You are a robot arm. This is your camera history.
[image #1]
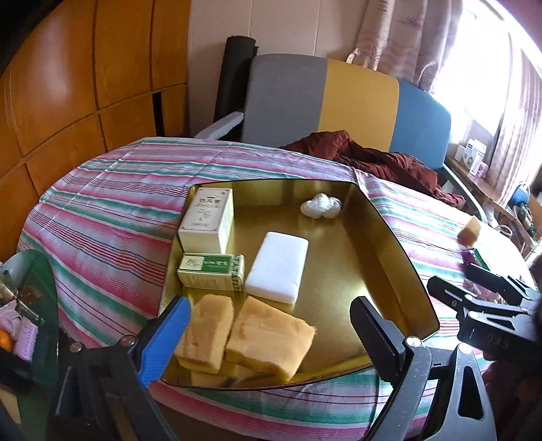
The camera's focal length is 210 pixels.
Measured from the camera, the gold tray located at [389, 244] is 250 mm away.
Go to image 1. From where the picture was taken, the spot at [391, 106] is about 726 mm away.
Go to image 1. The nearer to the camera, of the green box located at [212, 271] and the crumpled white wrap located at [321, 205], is the green box.
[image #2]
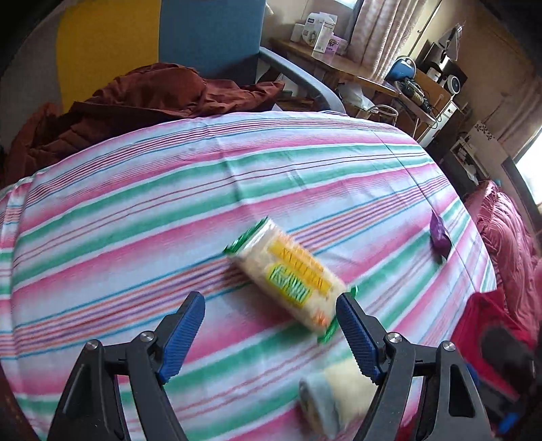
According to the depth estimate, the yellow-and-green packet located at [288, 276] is 153 mm from the camera.
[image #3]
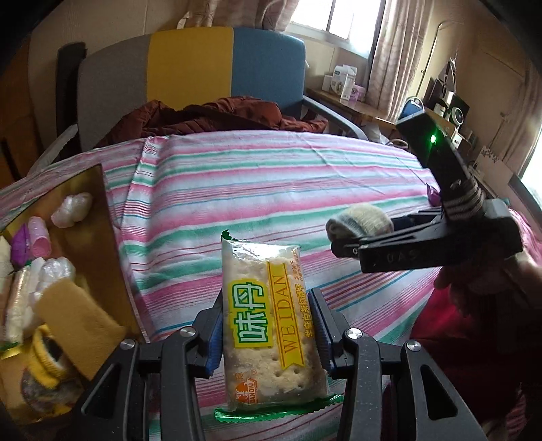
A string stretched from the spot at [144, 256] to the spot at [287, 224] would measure 169 mm.
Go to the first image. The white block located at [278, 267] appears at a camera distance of 234 mm.
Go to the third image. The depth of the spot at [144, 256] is 195 mm.
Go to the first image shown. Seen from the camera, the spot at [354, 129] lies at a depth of 832 mm.
